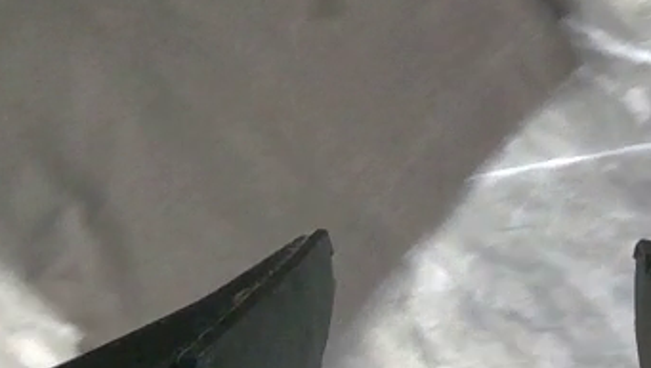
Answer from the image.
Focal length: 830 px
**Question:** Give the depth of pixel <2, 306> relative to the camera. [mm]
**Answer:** approx. 295 mm

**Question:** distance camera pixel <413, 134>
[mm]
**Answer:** approx. 219 mm

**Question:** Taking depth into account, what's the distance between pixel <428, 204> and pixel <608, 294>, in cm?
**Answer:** approx. 5.6 cm

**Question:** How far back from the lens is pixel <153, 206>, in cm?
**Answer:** approx. 25.6 cm

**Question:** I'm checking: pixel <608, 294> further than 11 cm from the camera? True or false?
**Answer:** true

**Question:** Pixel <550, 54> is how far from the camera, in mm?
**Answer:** approx. 197 mm

